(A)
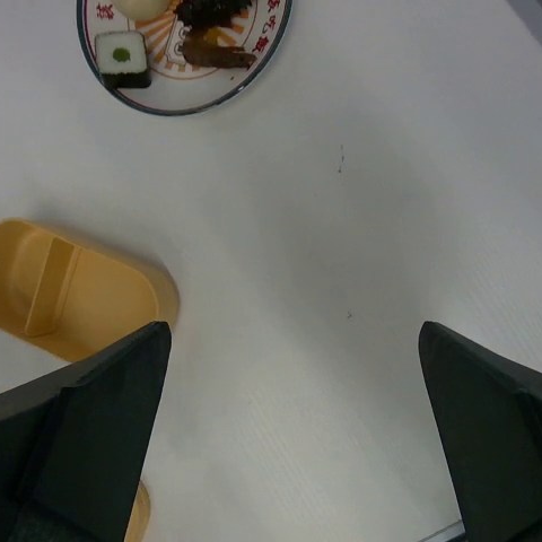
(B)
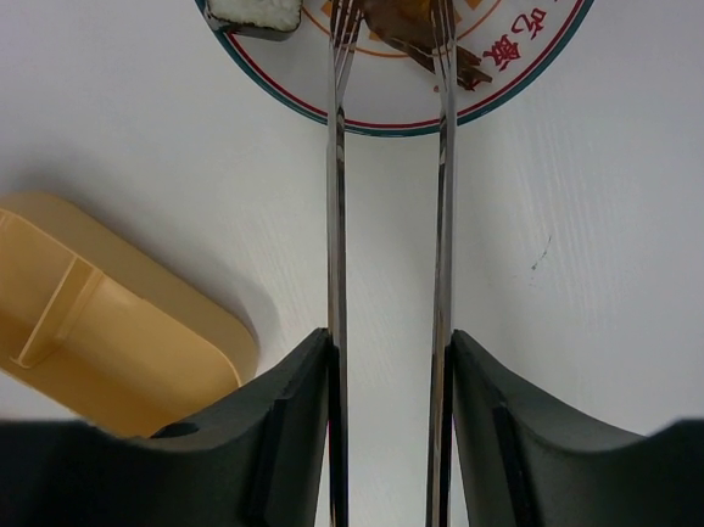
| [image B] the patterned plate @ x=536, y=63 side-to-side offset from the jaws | right by 7.0 centimetres |
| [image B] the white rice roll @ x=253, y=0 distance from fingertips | 16.5 centimetres |
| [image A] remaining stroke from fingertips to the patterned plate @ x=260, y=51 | 29.7 centimetres |
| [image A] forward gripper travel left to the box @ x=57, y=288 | 18.0 centimetres |
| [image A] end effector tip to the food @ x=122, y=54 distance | 33.9 centimetres |
